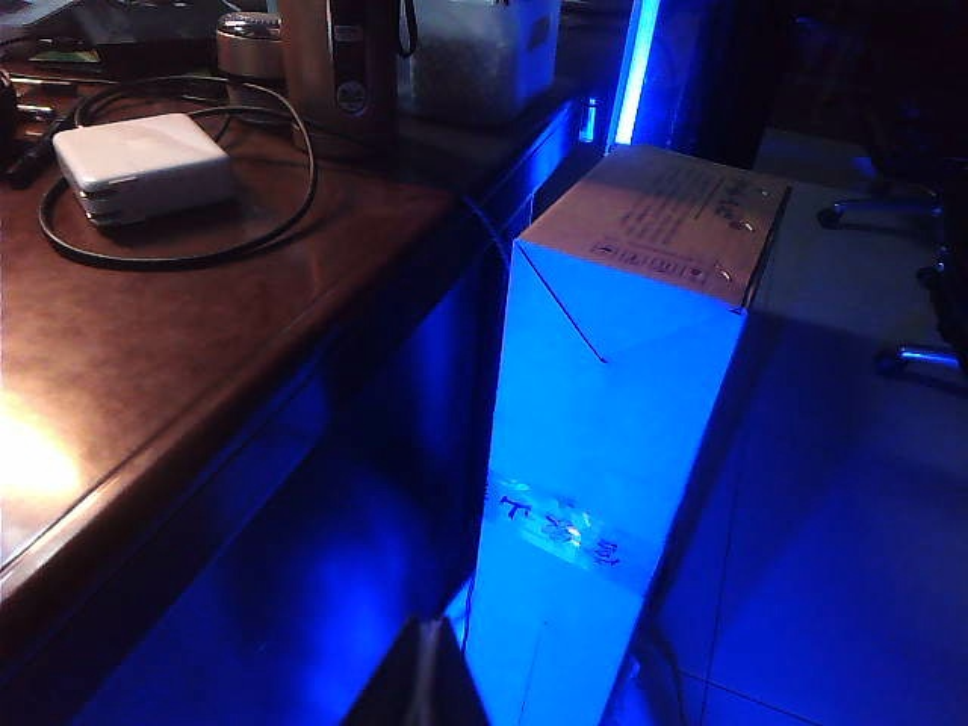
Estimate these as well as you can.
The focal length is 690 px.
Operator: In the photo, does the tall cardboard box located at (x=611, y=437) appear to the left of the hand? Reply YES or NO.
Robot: NO
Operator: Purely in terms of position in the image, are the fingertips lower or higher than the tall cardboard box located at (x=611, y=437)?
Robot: The fingertips are lower in the image.
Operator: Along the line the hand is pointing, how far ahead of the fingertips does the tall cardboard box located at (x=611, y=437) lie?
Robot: Something like 9.1 inches.
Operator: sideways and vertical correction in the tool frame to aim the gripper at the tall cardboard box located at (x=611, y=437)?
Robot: You'd move 2.7 inches right and 5.7 inches down.
